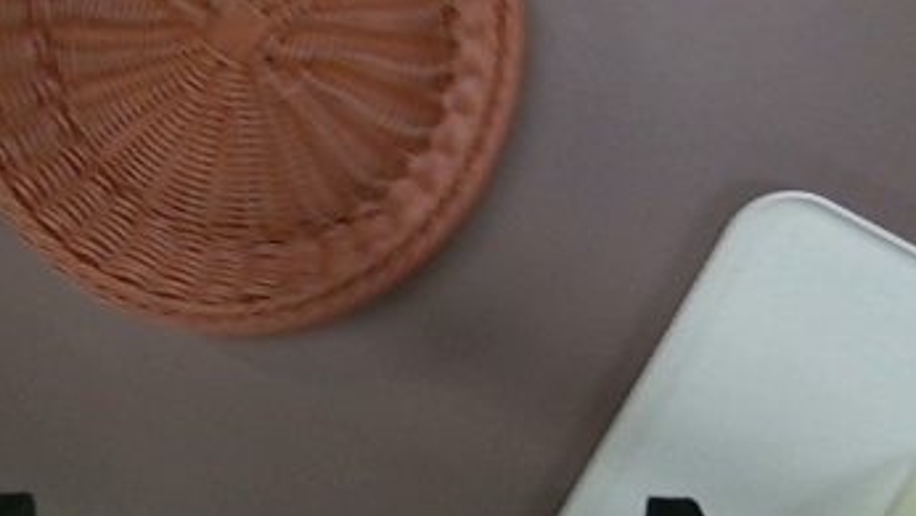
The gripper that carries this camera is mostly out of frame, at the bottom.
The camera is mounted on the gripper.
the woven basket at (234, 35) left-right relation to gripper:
Left.
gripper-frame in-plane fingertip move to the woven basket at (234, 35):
Left 84 mm, up 65 mm.
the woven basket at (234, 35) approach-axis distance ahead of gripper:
384 mm.
